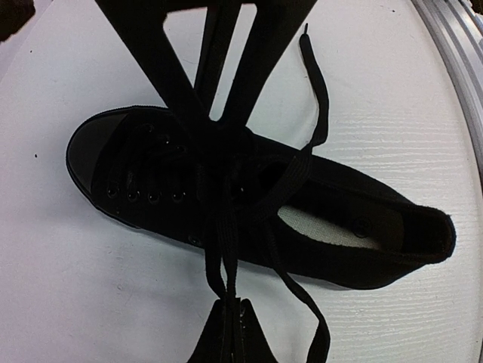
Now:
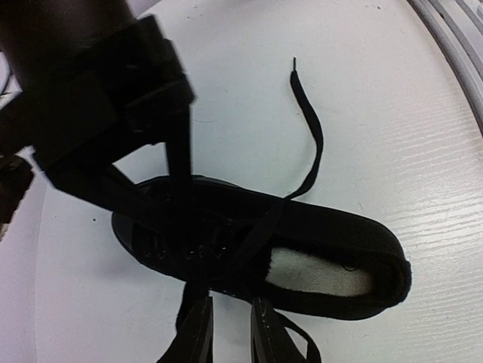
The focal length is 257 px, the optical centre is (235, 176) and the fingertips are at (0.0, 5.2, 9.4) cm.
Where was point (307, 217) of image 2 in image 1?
[327, 169]
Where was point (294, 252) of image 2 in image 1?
[301, 213]
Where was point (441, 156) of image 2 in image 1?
[438, 148]
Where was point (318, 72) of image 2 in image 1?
[328, 44]
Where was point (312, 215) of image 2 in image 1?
[333, 169]
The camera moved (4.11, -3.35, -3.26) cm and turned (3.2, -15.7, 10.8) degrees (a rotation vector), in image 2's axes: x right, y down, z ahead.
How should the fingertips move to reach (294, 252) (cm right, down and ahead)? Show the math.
Match in image 1: (301, 213)
Lens distortion: small
Corrected for the turn = (301, 213) rotated by (-3.2, 15.7, -10.8) degrees = (393, 211)
Shift in x = 393 - 294 = 99 px
Pixels from centre = 393 - 235 = 158 px
Depth = (focal length × move right - pixels from centre × move ahead) / shift = (257 × 4.11 - 158 × (-3.26)) / 99 = (1056.27 - (-515.08)) / 99 = 1571.35 / 99 = 15.9 cm
Right of the camera ≈ 3.9 cm
Down from the camera ≈ 5.0 cm
From the fingertips = (right, down, depth) - fingertips = (3.9, 5.0, 15.9) - (0.0, 5.2, 9.4) = (3.9, -0.2, 6.5) cm
Between the fingers? no
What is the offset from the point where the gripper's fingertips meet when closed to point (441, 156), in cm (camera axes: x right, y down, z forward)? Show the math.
Match in image 1: (438, 148)
Lens distortion: too large to triangulate
Estimated depth ≈ 14.4 cm
Right of the camera ≈ 14.9 cm
Down from the camera ≈ -1.5 cm
From the fingertips = (right, down, depth) - fingertips = (14.9, -1.5, 14.4) - (0.0, 5.2, 9.4) = (14.9, -6.7, 5.0) cm
Between the fingers? no
